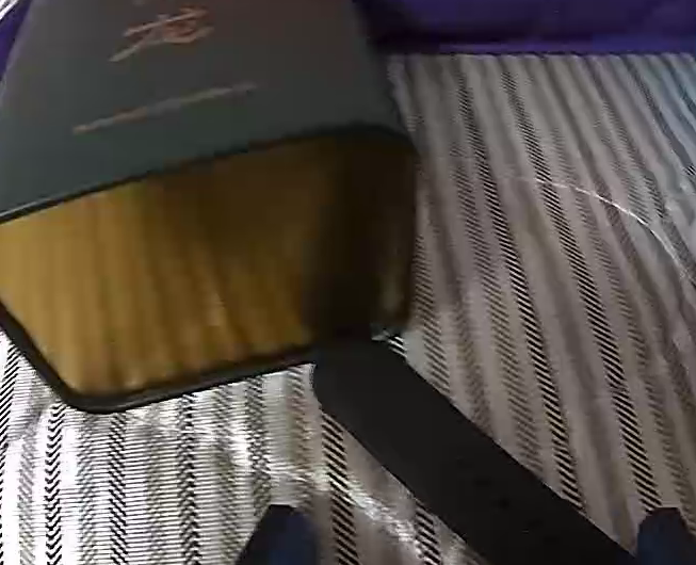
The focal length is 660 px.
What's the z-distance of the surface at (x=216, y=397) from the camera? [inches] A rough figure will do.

~6 inches.

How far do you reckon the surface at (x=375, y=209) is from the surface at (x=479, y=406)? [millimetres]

~51 millimetres.

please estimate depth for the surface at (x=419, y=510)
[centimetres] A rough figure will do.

~12 centimetres.

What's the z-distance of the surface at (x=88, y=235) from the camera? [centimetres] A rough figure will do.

~10 centimetres.

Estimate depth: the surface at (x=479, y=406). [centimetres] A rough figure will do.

~14 centimetres.

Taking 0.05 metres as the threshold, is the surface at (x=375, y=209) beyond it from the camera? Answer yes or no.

Yes.

